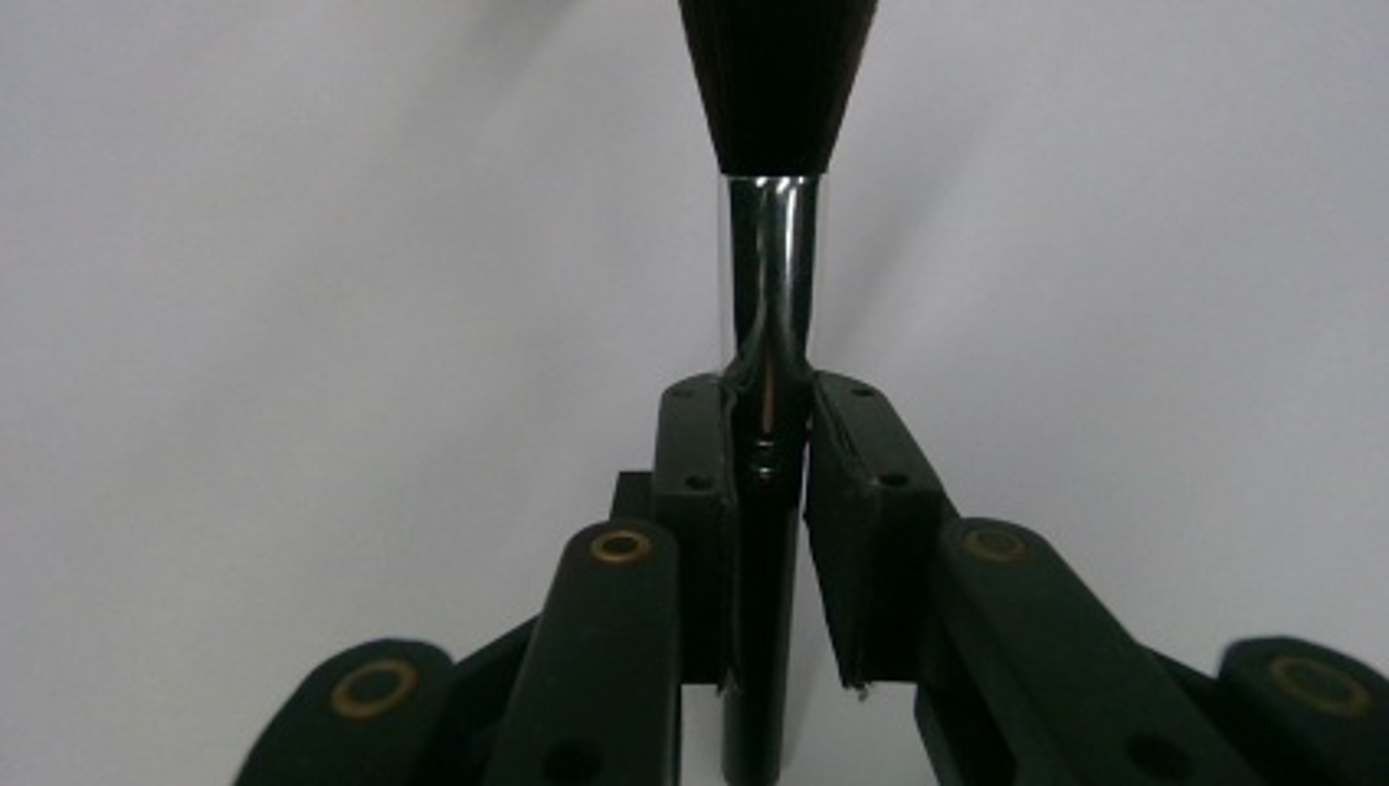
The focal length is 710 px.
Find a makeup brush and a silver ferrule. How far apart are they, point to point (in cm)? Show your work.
Makeup brush: pixel (774, 47), depth ≈ 6.9 cm
Silver ferrule: pixel (768, 217), depth ≈ 7.8 cm
Offset across the image ≈ 1.4 cm
Depth offset = 7.8 − 6.9 = 0.9 cm
Distance = √(offset across the image² + depth offset²) = √(1.4² + 0.9²) = 1.7 cm
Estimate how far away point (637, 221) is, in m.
0.16
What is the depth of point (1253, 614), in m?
0.14
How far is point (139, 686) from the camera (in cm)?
15.6
